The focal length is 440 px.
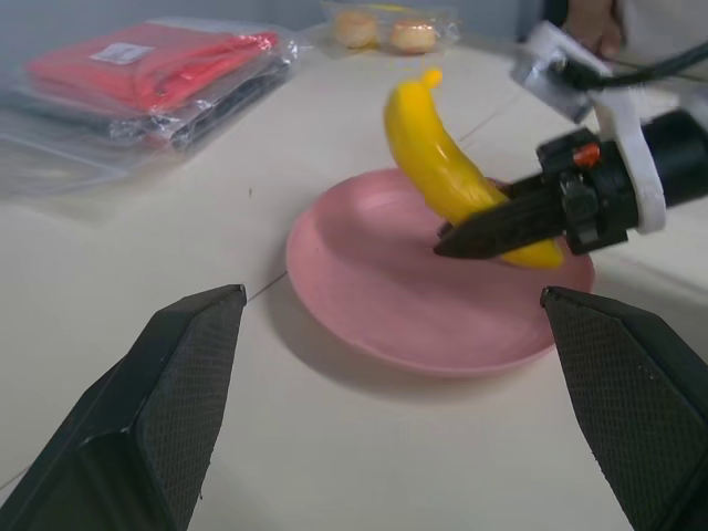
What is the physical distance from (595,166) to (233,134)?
369 millimetres

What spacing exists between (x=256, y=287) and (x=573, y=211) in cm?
19.1

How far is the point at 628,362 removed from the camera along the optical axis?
71 mm

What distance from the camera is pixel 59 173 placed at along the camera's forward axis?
39.4 centimetres

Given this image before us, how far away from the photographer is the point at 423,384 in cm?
23.1

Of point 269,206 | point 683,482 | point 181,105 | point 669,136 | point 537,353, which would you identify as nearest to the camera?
point 683,482

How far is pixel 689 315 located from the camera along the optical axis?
263 millimetres

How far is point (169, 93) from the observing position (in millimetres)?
417

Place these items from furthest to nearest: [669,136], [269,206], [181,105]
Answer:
[181,105] > [269,206] > [669,136]

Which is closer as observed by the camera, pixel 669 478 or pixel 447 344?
pixel 669 478

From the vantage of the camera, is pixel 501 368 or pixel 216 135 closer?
pixel 501 368

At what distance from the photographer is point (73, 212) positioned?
0.353 meters

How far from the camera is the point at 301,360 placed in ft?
0.792

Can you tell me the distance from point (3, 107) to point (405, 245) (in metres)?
0.453

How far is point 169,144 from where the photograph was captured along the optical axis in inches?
15.89

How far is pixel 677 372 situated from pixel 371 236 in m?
0.261

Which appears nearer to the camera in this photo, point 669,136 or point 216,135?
point 669,136

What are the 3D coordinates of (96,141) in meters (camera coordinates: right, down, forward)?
(-0.246, -0.121, 0.413)

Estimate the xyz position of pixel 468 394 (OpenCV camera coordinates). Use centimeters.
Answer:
(5.9, 6.6, 22.6)

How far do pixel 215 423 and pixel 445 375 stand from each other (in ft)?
0.521

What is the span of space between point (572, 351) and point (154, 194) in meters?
0.366

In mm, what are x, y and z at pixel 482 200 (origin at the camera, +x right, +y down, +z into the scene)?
(72, -37, 245)

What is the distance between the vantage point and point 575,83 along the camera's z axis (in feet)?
0.645
